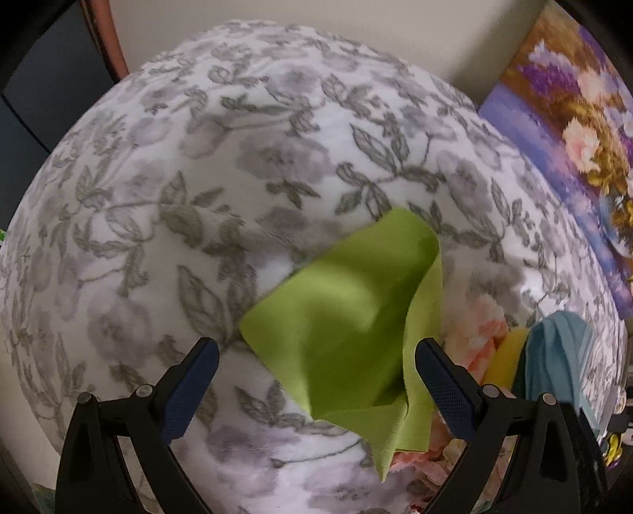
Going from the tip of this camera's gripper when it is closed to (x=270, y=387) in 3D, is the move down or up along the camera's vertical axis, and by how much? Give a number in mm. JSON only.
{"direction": "down", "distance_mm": 36}

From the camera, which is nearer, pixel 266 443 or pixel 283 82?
pixel 266 443

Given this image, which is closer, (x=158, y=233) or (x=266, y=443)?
(x=266, y=443)

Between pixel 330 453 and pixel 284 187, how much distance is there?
0.613 feet

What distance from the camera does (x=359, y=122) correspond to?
0.631 feet

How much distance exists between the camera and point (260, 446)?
0.406ft

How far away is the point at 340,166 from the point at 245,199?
77mm

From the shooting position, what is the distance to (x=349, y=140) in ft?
0.607

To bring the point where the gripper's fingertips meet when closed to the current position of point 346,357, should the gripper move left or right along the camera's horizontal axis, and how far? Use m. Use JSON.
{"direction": "right", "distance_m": 0.019}

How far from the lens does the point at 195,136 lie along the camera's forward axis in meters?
0.175

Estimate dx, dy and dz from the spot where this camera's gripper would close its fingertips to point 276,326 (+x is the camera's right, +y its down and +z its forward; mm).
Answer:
(-23, -2, 11)

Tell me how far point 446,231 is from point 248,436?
0.207 meters

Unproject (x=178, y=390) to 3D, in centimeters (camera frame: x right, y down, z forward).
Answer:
(-4.7, 4.1, 6.7)

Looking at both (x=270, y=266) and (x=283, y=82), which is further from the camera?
(x=283, y=82)

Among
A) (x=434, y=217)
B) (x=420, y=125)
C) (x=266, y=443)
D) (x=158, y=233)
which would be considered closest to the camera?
(x=266, y=443)

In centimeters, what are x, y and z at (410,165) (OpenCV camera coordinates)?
(8.2, -9.2, 18.5)

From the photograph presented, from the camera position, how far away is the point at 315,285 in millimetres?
146

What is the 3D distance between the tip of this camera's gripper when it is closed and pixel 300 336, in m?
0.015

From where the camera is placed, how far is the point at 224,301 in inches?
5.70

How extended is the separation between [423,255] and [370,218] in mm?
47

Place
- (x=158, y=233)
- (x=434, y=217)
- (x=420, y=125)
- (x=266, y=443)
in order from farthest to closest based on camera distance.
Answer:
(x=420, y=125) > (x=434, y=217) > (x=158, y=233) > (x=266, y=443)

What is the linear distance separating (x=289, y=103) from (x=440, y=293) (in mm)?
210

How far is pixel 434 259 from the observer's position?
5.56 inches

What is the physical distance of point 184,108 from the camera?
18.4 cm

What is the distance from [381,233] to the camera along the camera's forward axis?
15.3 cm

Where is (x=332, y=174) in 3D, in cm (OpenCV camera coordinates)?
(1.3, -7.4, 17.4)

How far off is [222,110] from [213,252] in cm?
14.9
